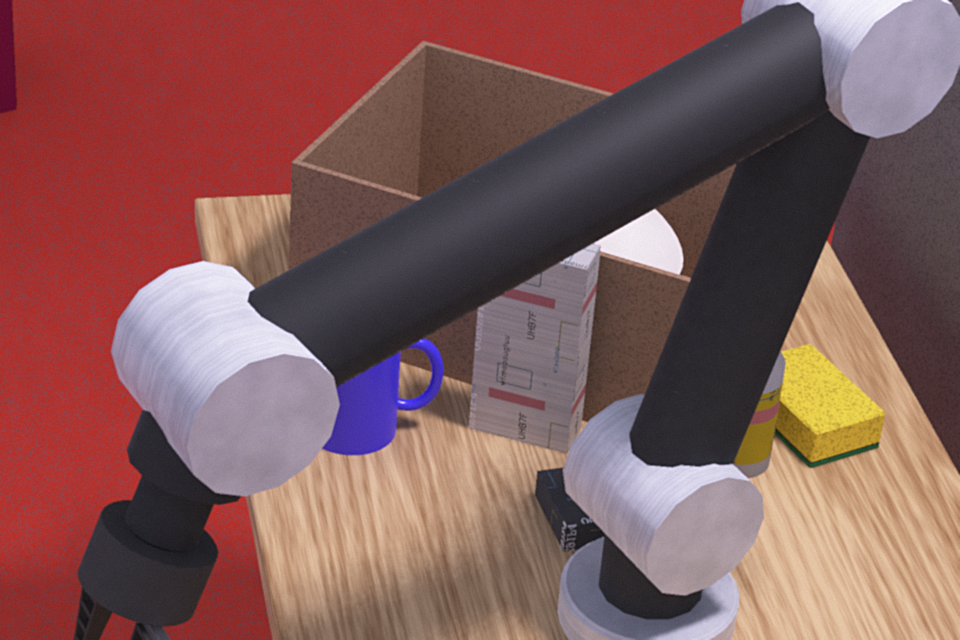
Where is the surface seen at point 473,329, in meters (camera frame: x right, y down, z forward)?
(-0.006, 0.008, 2.146)

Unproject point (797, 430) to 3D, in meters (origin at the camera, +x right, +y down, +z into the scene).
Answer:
(0.269, 0.094, 2.111)

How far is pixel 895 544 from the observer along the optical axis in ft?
6.666

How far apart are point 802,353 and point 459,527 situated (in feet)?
1.216

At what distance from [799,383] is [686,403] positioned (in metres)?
0.374

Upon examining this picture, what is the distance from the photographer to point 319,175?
2133 millimetres

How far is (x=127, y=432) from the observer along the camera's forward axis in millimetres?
3273

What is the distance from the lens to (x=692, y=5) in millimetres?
4406

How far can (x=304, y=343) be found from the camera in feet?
5.111

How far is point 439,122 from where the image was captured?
7.775 ft

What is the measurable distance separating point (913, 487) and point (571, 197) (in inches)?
24.29

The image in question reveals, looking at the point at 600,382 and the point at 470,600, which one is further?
the point at 600,382

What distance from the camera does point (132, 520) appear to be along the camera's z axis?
160.2 centimetres

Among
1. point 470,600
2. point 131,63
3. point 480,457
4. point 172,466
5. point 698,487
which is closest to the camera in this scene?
point 172,466

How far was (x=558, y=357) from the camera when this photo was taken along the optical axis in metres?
2.053

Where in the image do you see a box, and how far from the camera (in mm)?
[536,355], 2060 mm

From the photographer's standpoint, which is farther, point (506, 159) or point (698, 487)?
point (698, 487)

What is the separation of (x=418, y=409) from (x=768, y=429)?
302mm
